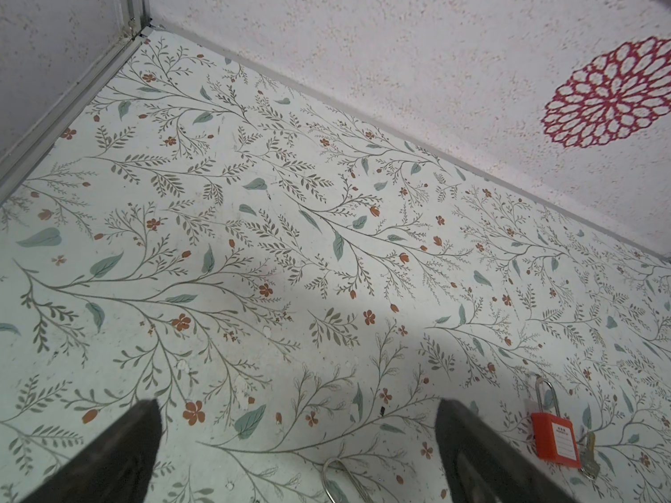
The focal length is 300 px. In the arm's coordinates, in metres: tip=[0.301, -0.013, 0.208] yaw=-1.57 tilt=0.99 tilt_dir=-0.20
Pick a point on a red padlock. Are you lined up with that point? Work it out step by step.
Red padlock: pixel (552, 429)
Spot straight below the gripper: (228, 419)
Gap right in the picture ≈ 0.366 m
Gap up in the picture ≈ -0.013 m
Picture right, in the arm's axes = (cos(yaw), sin(yaw)) = (cos(-1.57), sin(-1.57)) = (0.001, -1.000)
Picture up, in the arm's axes = (-sin(yaw), cos(yaw)) = (1.000, 0.001)
Move = gap right × picture right + gap up × picture up = 0.366 × (0.001, -1.000) + (-0.013) × (1.000, 0.001) = (-0.013, -0.366) m
Goal = tip + move = (0.301, -0.013) + (-0.013, -0.366) = (0.288, -0.379) m
Length of the move = √((-0.013)² + (-0.366)²) = 0.366 m
Lined up (within 0.02 m)? 0.366 ≥ 0.02, so no
